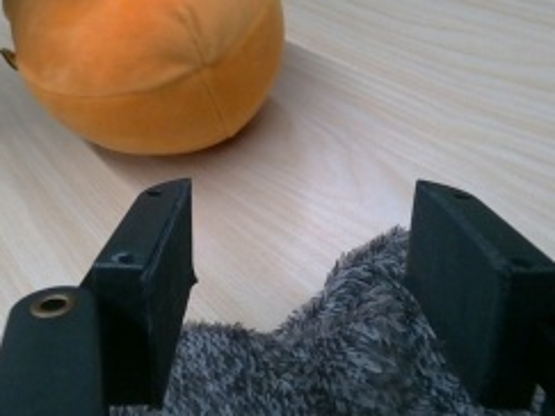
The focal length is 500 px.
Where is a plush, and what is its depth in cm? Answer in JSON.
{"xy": [147, 37], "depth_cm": 18.9}
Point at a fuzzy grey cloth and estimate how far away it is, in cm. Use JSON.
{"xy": [332, 385], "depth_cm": 12.6}
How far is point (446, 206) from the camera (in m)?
0.087
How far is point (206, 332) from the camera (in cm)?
14.4
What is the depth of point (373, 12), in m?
0.324
